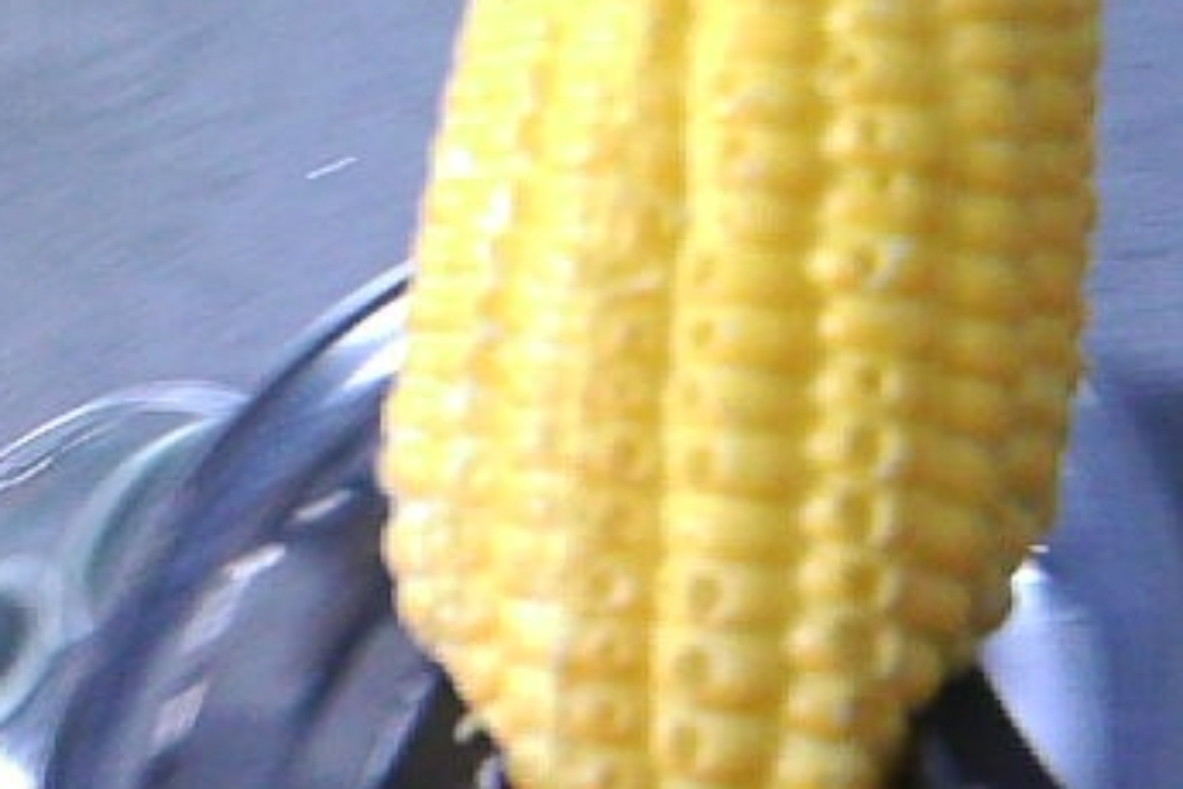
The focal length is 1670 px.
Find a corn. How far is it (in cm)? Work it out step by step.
Location: (728, 409)
Endpoints: (415, 278), (1067, 387)
Size in the image = sqrt((1067 - 415)^2 + (387 - 278)^2) = 661 px
Actual size: about 3.9 cm
Depth = focal length * actual size / size in the image = 1670 * 3.9 / 661 = 9.9 cm
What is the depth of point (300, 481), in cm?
38.4
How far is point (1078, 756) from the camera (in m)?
0.259
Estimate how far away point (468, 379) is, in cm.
9.7
